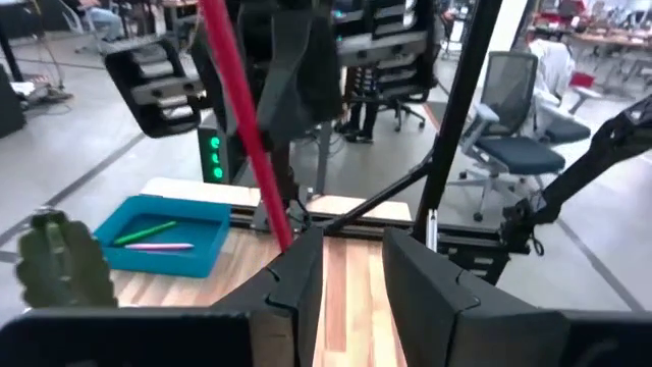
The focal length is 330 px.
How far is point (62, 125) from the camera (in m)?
3.282
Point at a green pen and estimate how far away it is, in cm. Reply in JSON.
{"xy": [144, 233], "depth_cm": 77.5}
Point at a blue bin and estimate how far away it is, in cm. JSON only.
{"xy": [146, 210], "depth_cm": 82.7}
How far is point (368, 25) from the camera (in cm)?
18.3
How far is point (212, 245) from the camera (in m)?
0.707
